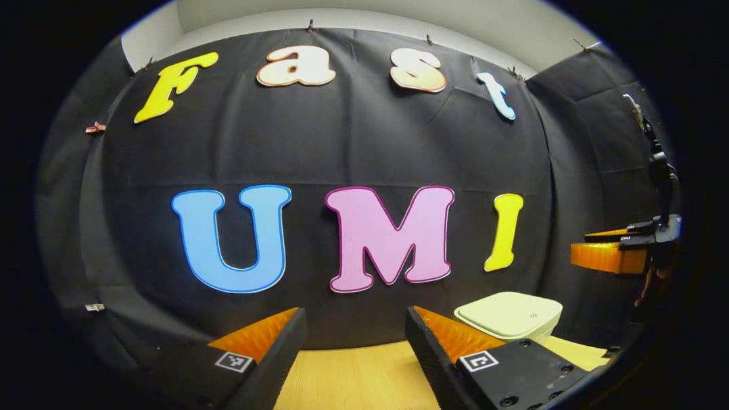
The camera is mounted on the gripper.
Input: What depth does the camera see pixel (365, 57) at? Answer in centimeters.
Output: about 43.9 cm
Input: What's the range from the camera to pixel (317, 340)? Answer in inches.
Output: about 20.1 in
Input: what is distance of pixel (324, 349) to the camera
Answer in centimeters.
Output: about 52.2 cm
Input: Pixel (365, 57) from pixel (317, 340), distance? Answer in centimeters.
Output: about 90.3 cm
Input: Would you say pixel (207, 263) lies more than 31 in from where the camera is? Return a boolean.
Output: false
